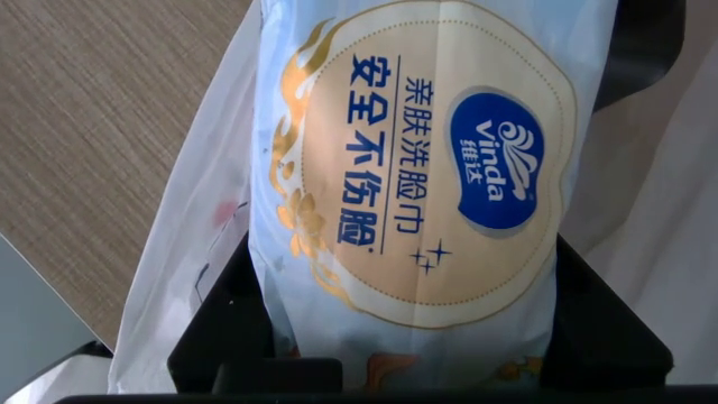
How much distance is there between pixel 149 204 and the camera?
182 millimetres

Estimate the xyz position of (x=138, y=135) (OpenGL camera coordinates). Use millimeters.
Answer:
(-111, 34, -185)

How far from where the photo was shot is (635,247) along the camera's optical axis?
20.7 centimetres

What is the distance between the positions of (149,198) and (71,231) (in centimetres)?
4.0

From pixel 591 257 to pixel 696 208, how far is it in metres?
0.073

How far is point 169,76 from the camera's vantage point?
19.0 centimetres

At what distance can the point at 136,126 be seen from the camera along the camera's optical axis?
0.186 metres

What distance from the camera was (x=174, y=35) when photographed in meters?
0.193

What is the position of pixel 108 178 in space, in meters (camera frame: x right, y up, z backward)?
(-0.124, 0.012, -0.181)

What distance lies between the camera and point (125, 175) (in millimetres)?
182

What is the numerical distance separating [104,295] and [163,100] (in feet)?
0.332

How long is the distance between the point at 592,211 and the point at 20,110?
0.308 meters

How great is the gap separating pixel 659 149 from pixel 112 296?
1.015 ft

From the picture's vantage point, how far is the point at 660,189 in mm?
212

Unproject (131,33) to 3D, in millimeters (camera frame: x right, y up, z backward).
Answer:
(-119, 89, -192)

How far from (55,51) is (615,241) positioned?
31.9 cm

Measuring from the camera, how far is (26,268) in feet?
0.580

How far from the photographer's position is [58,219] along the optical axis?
6.97 inches
